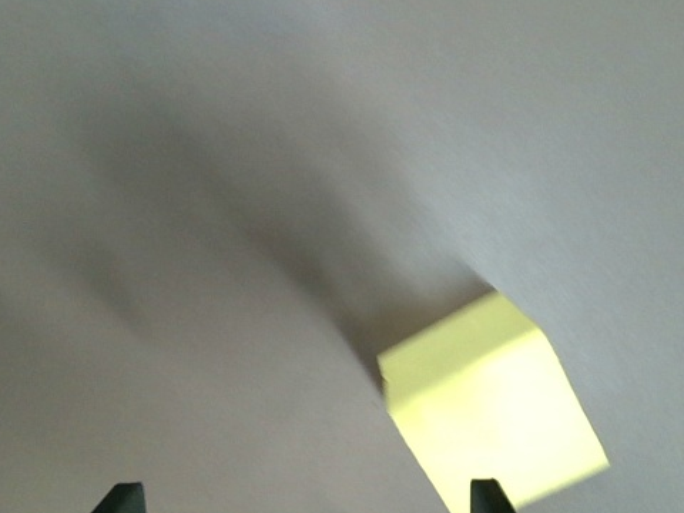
What is the distance that the fingertips are from the yellow block @ column 482, row 403 in cm? No need to be exact. Leave out the unit.
Answer: 7
